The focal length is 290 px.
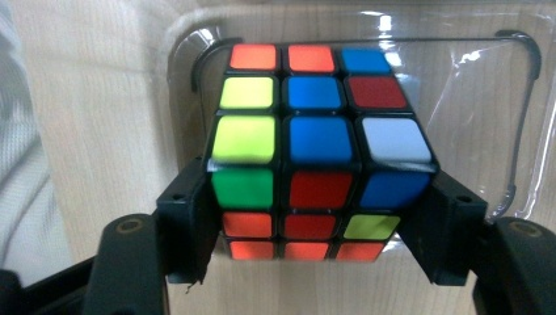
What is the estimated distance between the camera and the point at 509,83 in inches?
5.73

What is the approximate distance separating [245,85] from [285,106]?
0.048 ft

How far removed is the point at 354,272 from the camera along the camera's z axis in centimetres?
17.1

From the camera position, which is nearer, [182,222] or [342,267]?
[182,222]

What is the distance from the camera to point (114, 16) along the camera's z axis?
127mm

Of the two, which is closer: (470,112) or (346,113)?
(346,113)

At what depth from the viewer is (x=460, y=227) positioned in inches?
2.70

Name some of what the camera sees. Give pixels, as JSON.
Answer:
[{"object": "clear plastic container", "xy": [498, 99]}]

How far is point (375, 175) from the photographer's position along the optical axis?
73mm

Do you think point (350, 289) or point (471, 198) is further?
point (350, 289)

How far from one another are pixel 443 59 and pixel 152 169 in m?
0.16

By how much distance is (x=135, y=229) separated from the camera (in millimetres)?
65

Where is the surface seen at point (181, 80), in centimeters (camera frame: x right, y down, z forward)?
(-4.6, -3.7, 13.6)

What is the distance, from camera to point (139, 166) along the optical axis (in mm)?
146

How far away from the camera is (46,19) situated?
0.412ft

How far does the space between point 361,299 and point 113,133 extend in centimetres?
17.1

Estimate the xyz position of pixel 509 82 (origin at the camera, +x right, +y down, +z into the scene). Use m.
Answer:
(0.119, -0.039, 0.145)

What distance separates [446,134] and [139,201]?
16.7 cm
